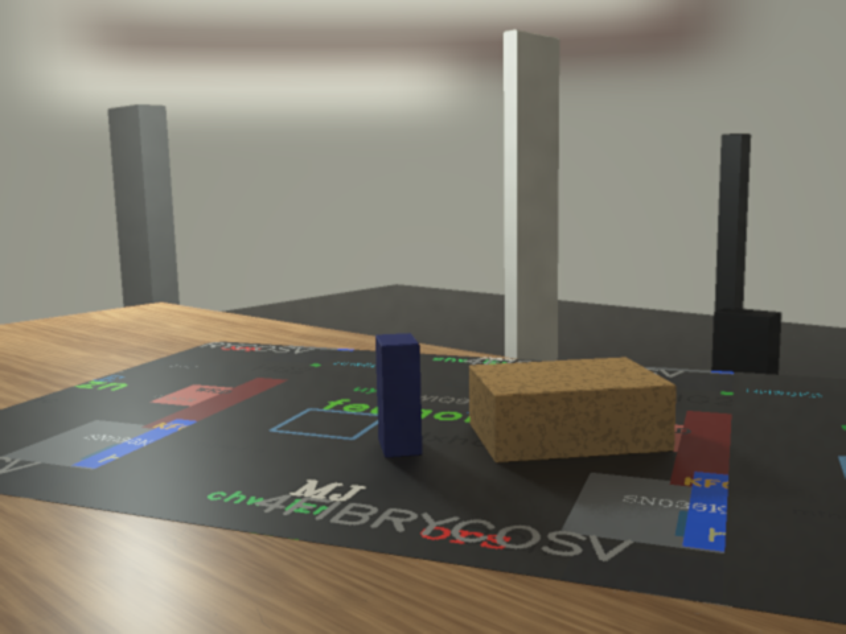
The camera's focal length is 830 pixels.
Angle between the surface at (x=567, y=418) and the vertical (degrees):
0°
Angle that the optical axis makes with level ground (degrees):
10°
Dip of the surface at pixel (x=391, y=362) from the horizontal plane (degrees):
90°
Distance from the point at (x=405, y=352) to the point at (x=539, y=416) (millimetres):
91 mm
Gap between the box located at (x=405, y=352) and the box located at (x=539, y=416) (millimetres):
42 mm
